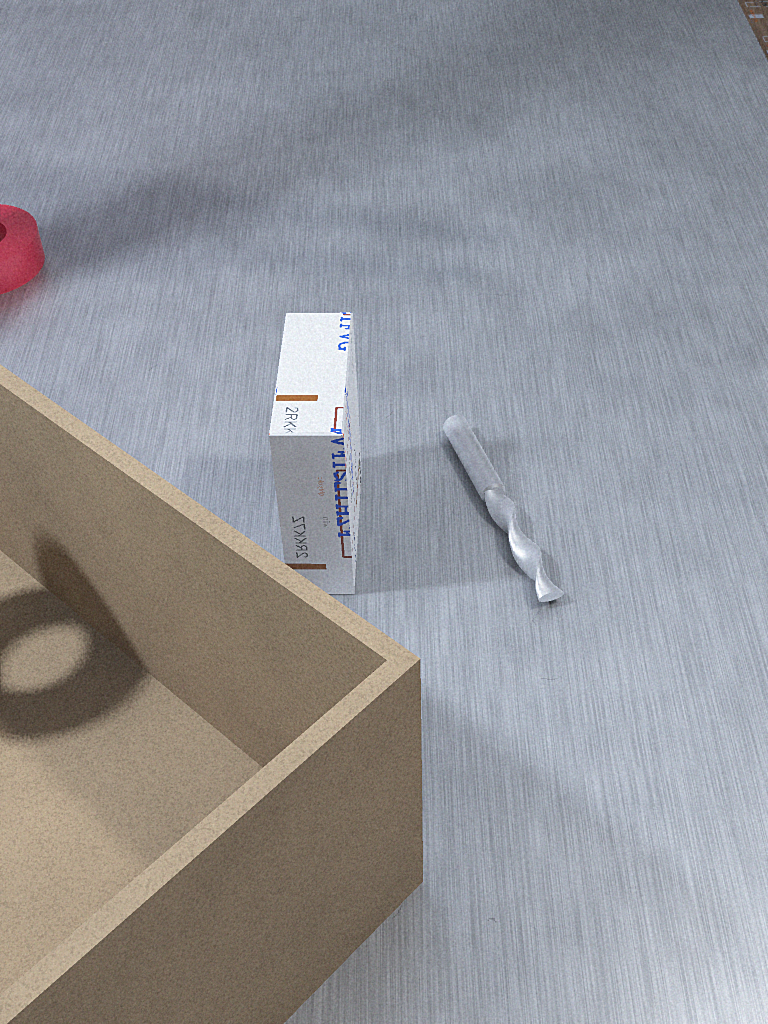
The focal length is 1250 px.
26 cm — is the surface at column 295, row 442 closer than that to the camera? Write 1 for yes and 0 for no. 0
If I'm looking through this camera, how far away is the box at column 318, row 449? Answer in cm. 46.1 cm.
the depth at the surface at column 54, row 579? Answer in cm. Roughly 50.7 cm.
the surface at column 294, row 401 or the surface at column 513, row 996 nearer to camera That's the surface at column 513, row 996.
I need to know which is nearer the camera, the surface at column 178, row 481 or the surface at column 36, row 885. The surface at column 36, row 885, I think.
